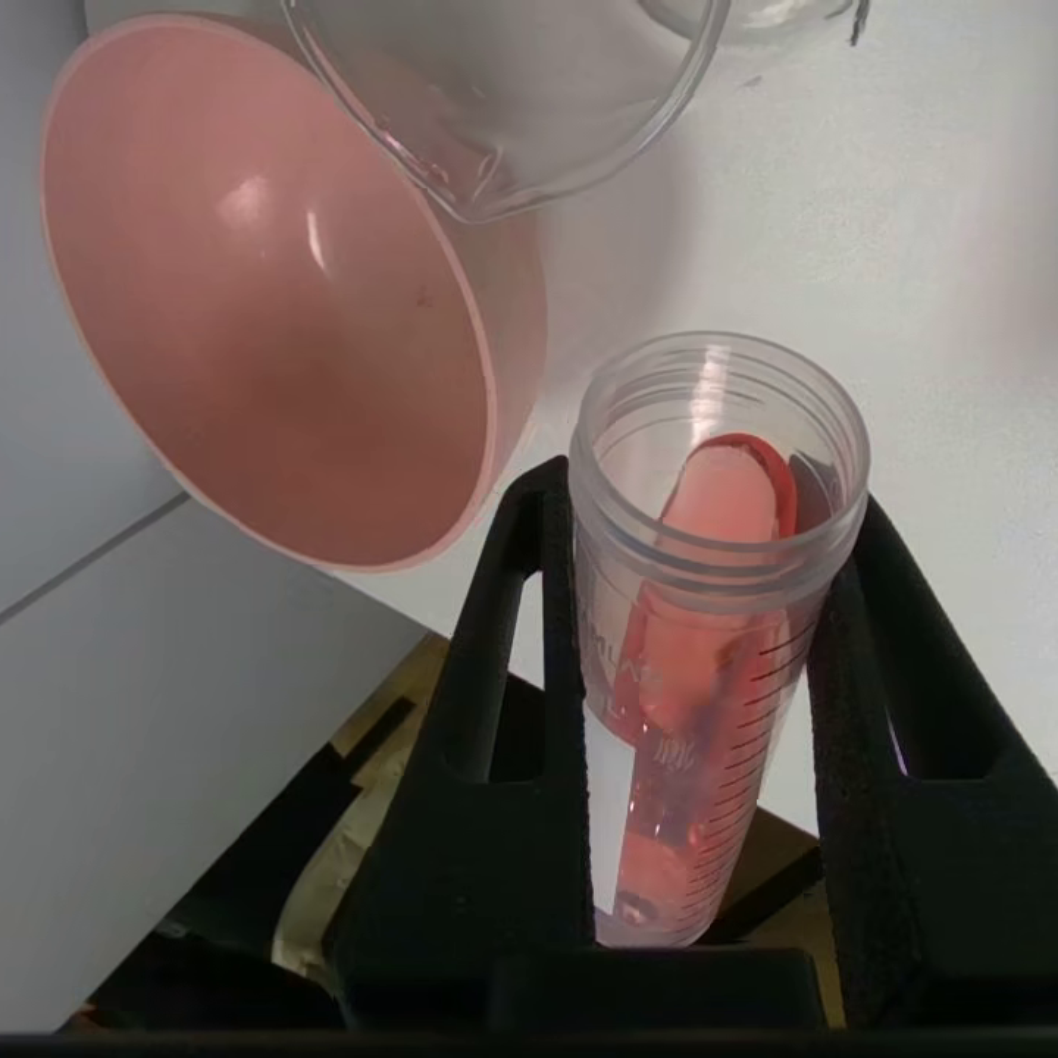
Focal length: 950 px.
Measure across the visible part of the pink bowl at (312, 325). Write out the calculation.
True span ≈ 14.7 cm
Opposite edges: (44, 131), (506, 458)
Span in pixels = √((506 − 44)² + (458 − 131)²) = 566 px
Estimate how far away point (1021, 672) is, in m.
0.288
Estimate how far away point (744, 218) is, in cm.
25.3
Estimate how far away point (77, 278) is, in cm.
27.2
